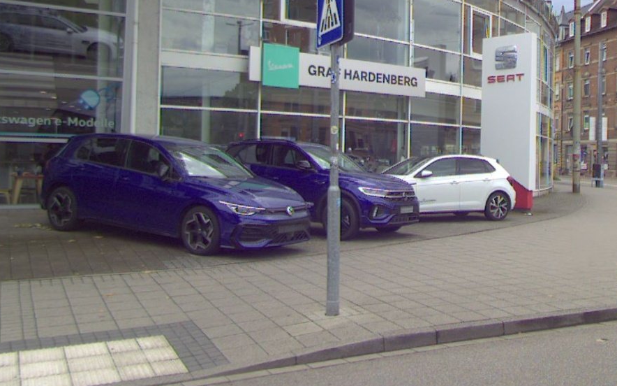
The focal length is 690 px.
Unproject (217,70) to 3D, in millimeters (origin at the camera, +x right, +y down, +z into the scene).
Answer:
(-2045, -2690, 16104)

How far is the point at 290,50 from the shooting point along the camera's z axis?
1571 centimetres

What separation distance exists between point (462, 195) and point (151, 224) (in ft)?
24.5

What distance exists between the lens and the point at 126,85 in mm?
14540

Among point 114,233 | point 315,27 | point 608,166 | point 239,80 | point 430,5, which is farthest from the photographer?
point 608,166

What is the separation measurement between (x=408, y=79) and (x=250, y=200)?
9.59 meters

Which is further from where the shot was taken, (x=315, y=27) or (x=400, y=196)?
(x=400, y=196)

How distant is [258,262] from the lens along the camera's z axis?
875cm

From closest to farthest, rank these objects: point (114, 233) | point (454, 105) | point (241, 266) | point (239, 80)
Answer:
point (241, 266)
point (114, 233)
point (239, 80)
point (454, 105)

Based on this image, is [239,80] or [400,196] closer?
[400,196]

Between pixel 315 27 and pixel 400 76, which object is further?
pixel 400 76

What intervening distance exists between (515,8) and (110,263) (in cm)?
1814

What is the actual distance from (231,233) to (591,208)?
12.5 meters

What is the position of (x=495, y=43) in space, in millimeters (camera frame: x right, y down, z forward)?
(5127, -3959, 18248)

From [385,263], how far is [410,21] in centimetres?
1246

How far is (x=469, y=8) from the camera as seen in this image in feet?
65.3

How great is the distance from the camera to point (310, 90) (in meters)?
17.8

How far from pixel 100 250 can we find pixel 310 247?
274cm

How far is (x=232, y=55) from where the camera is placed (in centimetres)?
1543

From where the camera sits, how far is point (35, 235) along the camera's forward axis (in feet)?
33.2

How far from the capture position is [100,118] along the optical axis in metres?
13.0

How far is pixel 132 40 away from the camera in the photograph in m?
14.7

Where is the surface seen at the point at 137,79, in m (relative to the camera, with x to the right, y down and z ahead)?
(-3.48, -2.27, 14.75)
